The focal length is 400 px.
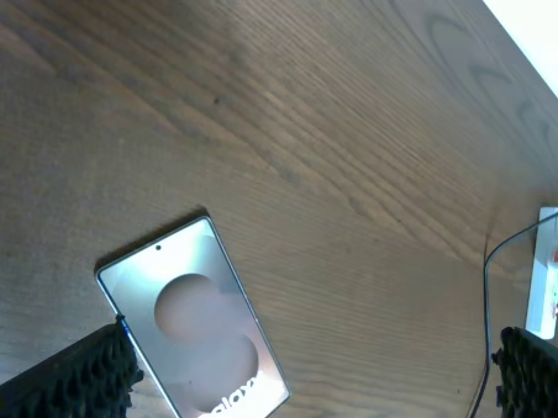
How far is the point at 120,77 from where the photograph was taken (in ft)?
0.86

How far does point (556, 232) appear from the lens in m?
0.57

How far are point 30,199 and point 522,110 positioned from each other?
24.85 inches

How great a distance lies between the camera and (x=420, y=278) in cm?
43.0

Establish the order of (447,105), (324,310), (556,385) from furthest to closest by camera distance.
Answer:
(447,105), (324,310), (556,385)

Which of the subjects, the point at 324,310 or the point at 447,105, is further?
the point at 447,105

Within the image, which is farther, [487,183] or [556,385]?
[487,183]

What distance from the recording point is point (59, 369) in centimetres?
7.5

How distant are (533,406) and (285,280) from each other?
0.848 ft

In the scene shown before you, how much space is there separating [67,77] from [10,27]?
33mm

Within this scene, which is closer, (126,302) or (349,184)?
(126,302)

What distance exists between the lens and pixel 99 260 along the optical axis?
0.26 meters

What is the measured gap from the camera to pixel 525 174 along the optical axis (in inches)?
22.73

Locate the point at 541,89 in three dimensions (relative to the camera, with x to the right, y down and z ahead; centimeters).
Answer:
(43.5, -19.9, 61.6)

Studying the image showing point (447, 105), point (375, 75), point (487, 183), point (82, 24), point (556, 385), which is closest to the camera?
point (556, 385)

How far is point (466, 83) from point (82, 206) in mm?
452

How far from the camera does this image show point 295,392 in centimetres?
33.5

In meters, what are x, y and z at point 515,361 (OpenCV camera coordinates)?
(0.053, 0.034, 0.084)

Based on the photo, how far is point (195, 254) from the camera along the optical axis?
27.8cm

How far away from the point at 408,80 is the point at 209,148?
24.5cm

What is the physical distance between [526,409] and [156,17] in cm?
29.0

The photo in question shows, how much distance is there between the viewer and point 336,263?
1.184ft

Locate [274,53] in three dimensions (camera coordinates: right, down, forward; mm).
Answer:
(-3, -125, 325)
